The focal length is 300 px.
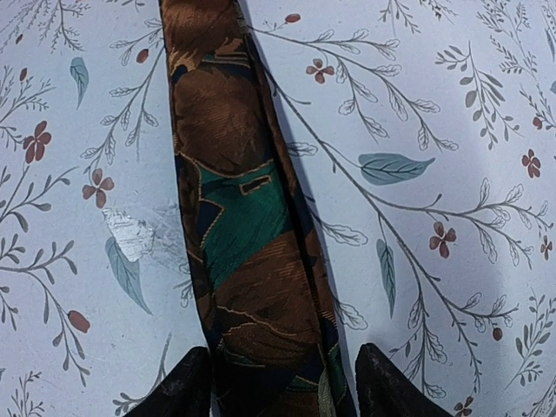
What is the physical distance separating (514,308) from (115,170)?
7.44 inches

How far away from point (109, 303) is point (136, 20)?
13.1cm

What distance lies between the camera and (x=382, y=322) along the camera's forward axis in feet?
0.334

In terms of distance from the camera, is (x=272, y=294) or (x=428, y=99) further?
(x=428, y=99)

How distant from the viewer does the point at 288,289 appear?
93 mm

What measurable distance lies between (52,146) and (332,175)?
0.122 metres

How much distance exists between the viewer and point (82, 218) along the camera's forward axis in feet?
0.328

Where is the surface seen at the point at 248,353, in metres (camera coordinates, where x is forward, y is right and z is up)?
(0.089, -0.010, -0.048)

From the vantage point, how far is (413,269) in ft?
0.347

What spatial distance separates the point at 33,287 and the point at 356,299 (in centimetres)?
13.4

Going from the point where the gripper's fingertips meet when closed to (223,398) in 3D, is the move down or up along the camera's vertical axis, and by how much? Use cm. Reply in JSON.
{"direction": "down", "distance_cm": 1.8}

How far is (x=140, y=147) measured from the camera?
4.18 inches

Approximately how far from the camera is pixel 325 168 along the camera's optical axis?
110mm

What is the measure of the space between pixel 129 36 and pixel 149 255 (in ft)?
0.343

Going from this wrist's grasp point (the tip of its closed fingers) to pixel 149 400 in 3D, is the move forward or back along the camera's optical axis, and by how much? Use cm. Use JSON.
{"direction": "back", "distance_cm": 3.6}

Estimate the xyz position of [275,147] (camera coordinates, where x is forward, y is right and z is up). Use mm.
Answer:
(104, -1, 21)

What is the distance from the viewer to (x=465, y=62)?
12.5 cm

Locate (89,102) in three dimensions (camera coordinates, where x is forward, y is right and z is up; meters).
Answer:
(0.108, -0.084, 0.046)

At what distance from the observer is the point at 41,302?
93 millimetres

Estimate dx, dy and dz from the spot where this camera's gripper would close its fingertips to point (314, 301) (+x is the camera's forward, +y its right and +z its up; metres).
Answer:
(0.003, 0.011, 0.020)

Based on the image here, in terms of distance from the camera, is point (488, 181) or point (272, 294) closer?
point (272, 294)

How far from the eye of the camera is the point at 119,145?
10.6cm

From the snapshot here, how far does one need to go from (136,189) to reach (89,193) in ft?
0.071

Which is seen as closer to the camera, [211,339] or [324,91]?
[211,339]

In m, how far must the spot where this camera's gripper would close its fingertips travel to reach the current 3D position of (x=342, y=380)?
0.025
